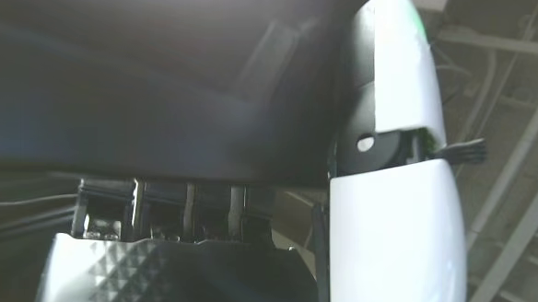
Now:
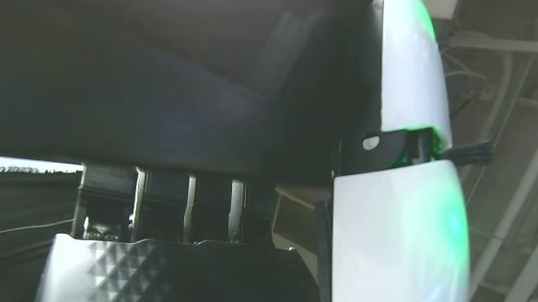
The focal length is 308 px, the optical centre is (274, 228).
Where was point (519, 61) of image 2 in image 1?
[503, 59]
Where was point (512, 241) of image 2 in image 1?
[486, 235]
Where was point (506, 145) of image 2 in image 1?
[485, 141]
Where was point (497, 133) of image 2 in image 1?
[478, 130]
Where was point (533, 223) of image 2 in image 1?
[507, 218]
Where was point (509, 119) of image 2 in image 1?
[490, 116]
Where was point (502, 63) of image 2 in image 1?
[487, 61]
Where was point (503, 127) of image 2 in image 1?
[484, 124]
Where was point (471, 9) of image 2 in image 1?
[460, 4]
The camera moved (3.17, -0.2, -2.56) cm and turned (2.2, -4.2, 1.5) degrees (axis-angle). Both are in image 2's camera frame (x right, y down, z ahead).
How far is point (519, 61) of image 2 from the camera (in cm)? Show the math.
Same point in image 1: (503, 59)
Lens distortion: too large to triangulate
Depth by eye ≈ 167.1 cm
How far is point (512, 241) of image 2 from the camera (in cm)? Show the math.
Same point in image 1: (486, 235)
Lens distortion: too large to triangulate
Depth by eye ≈ 201.8 cm
